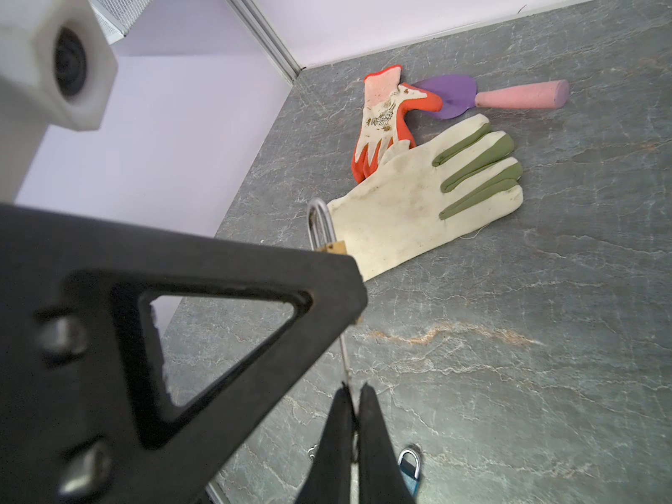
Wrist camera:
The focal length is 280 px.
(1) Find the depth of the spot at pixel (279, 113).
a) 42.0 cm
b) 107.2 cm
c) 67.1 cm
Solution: c) 67.1 cm
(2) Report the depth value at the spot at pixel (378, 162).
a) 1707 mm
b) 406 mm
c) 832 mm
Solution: b) 406 mm
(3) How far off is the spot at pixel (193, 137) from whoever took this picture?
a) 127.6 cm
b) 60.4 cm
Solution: b) 60.4 cm
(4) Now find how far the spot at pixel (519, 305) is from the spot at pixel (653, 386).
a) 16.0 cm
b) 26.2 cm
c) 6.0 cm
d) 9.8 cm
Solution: d) 9.8 cm
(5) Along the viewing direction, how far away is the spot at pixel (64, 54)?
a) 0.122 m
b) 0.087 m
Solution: b) 0.087 m
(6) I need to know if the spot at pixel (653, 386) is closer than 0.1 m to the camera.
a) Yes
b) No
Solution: b) No
